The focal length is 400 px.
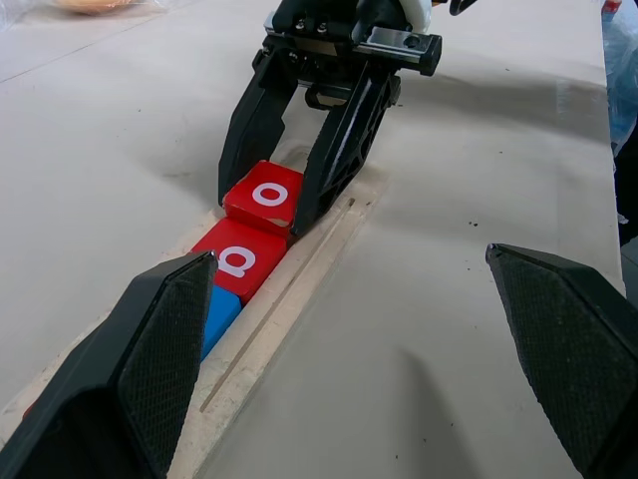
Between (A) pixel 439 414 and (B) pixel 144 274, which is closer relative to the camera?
(B) pixel 144 274

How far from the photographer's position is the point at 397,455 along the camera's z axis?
0.378 ft

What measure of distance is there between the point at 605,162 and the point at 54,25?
44.3 cm

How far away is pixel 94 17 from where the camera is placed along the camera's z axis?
0.360 meters

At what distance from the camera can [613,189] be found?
208 mm

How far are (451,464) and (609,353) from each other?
0.233 ft

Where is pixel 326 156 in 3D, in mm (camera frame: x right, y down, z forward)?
(2, -35, 156)

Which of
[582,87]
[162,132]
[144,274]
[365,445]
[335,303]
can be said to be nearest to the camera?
[144,274]

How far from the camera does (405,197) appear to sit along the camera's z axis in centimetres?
19.8

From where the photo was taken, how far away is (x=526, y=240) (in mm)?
179

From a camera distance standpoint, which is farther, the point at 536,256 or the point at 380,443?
the point at 380,443

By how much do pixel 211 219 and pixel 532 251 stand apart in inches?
5.09

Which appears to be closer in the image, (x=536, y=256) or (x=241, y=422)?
(x=536, y=256)

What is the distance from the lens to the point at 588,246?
17.9 centimetres

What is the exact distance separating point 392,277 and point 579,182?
0.130m

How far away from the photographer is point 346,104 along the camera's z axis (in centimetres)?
16.2

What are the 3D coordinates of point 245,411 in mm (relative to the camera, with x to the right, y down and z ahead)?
(-24, 52, 122)

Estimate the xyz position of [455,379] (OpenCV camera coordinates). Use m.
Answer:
(0.044, 0.046, 0.132)

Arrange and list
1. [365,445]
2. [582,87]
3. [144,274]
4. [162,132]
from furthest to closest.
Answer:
1. [582,87]
2. [162,132]
3. [365,445]
4. [144,274]

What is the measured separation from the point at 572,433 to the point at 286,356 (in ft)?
0.290

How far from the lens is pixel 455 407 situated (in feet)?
0.409

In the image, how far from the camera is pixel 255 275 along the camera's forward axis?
0.145m

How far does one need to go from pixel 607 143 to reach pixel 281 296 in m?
0.227
